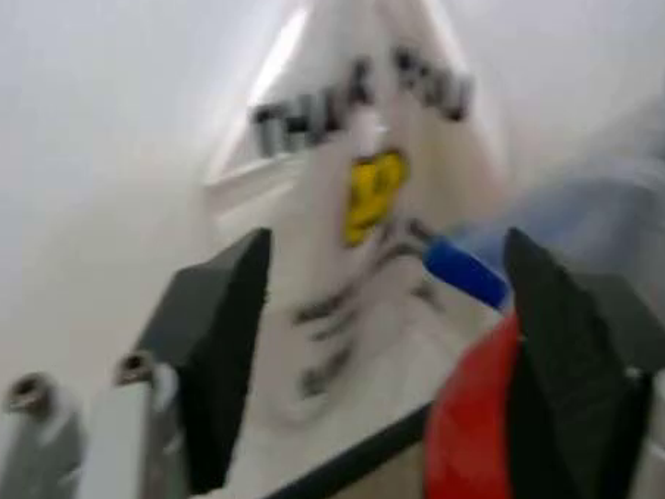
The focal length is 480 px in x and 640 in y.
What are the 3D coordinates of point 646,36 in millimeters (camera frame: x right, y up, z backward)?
(398, 202, -586)

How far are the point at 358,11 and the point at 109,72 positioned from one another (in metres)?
0.193

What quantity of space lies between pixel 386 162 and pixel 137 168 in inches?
8.79

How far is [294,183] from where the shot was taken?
1.299 ft

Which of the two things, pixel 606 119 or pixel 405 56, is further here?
pixel 606 119

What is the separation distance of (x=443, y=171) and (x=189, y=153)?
22.8cm

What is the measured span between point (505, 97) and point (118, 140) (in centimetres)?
39.0

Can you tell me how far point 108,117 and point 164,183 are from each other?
0.056 m

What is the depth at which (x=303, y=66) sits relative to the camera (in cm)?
37.1

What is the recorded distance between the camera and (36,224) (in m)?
0.359

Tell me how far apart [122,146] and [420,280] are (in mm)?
330

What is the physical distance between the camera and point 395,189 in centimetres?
48.6

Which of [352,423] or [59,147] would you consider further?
[352,423]

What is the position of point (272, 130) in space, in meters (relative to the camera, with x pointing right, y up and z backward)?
(-0.046, 0.070, -0.378)

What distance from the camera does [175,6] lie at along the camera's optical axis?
0.343m

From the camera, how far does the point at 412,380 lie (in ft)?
2.105

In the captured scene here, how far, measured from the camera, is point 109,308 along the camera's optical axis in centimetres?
40.9

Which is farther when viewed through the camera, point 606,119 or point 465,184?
point 606,119

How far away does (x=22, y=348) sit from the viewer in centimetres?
39.1

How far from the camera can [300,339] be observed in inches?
17.90

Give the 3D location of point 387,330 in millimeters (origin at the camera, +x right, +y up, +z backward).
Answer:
(68, -74, -575)
